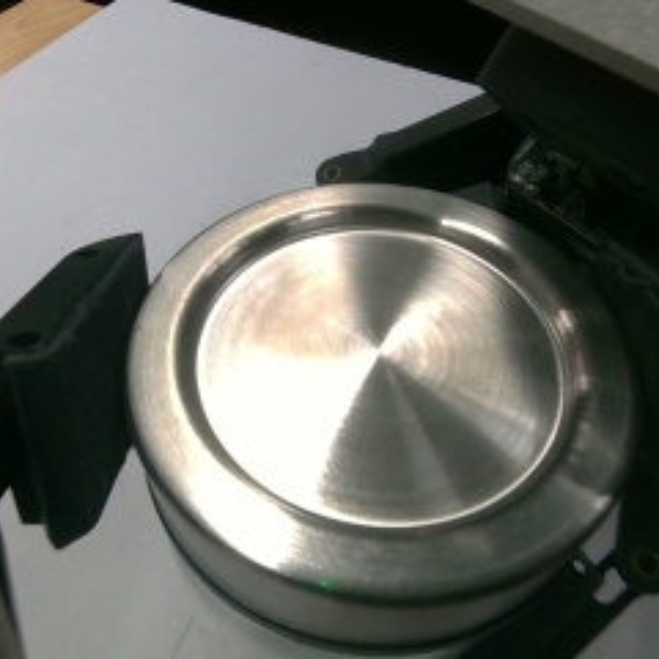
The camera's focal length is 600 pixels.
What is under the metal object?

A white sheet or surface.

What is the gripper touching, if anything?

The gripper's fingers are around a shiny metal object that looks like a lid or container.

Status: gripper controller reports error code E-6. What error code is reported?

The reported error code is E-6.

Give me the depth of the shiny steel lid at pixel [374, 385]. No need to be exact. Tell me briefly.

Around 9 cm.

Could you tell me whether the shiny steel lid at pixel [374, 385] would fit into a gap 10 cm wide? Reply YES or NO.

YES

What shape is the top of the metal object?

The top of the metal object is round.

